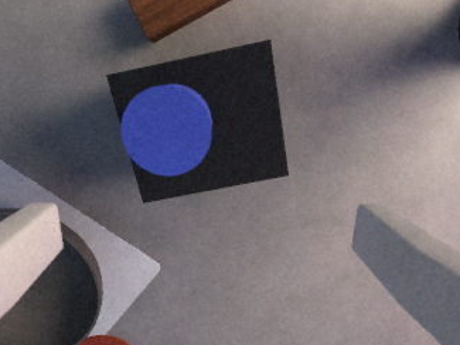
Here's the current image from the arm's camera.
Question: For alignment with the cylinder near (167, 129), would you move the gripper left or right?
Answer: Left!

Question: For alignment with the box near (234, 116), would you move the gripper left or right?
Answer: Right!

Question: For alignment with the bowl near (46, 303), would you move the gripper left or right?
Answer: Left!

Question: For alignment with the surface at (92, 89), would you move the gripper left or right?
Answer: Left!

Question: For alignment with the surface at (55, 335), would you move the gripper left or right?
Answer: Left!

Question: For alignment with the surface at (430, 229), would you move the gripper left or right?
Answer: Right!

